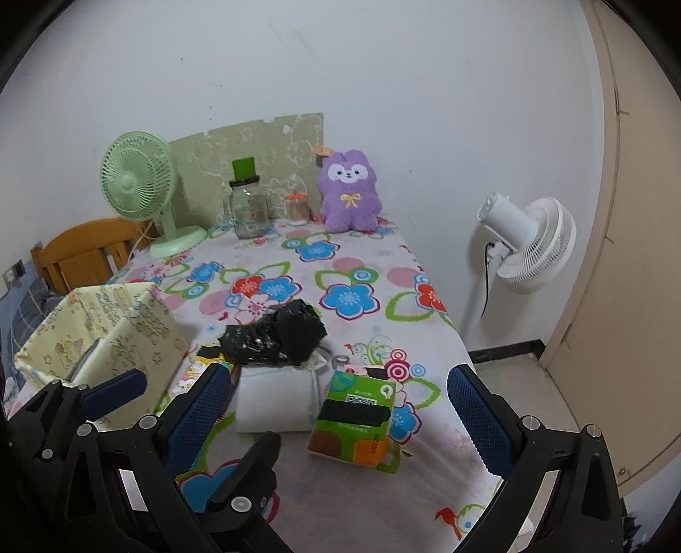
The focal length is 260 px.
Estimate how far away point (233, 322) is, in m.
0.331
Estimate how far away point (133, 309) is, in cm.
19.4
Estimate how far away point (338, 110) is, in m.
0.553
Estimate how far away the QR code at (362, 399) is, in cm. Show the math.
Physical span ≈ 2.4 cm
Endpoints: (346, 397), (377, 401)
Span in pixels = √((377 − 346)² + (401 − 397)²) = 31 px
Depth = focal length × physical span / span in pixels = 260 × 2.4 / 31 = 20.1 cm
